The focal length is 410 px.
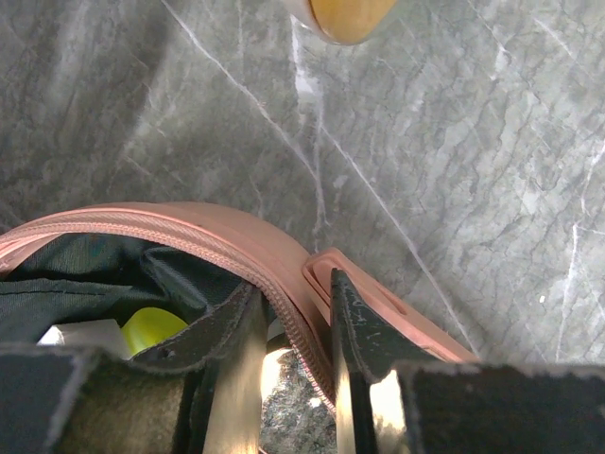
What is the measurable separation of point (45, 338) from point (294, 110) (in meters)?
0.17

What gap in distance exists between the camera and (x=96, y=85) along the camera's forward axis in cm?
23.7

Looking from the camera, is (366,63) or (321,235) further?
(321,235)

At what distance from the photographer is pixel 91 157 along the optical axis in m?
0.24

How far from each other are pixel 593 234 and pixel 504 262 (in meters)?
0.05

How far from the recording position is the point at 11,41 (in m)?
0.24

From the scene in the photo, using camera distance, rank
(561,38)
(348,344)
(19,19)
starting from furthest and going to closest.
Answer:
1. (19,19)
2. (561,38)
3. (348,344)

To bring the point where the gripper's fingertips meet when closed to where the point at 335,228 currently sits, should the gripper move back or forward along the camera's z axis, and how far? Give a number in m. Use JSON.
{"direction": "forward", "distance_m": 0.088}

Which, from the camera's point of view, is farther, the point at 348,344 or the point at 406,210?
the point at 406,210

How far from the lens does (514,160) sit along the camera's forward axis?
0.22 m

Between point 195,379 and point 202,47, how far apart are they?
210 millimetres

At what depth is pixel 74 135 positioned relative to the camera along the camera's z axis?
0.24m

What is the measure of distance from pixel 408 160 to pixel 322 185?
5.0 centimetres

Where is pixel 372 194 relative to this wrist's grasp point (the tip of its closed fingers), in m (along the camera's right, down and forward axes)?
(0.040, -0.037, 0.082)

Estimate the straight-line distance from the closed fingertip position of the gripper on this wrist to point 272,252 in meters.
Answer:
0.01

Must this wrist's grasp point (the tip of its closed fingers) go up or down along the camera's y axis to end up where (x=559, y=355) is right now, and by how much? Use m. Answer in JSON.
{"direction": "down", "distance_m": 0.058}

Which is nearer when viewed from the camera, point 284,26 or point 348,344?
point 348,344

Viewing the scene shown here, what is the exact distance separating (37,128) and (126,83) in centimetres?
6.2

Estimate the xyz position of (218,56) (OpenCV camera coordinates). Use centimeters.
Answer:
(-4.6, -9.4, 22.6)

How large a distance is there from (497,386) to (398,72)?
21.2 cm

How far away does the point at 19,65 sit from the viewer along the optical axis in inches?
9.42

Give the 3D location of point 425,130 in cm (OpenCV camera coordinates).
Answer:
(6.8, -5.3, 22.1)

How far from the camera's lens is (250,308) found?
0.345 ft

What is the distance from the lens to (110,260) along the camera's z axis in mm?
193

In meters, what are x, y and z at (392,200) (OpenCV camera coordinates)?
(0.051, -0.015, 0.230)

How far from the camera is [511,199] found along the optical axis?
0.22 metres

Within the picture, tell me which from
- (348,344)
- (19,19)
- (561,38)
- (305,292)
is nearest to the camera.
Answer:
(348,344)
